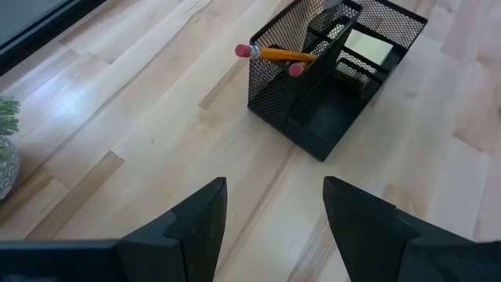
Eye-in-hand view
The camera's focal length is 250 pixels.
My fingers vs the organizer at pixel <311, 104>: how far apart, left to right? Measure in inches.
Right: 2.3in
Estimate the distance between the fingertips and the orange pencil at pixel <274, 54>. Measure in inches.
5.5in
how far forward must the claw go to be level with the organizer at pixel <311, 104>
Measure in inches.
7.7in
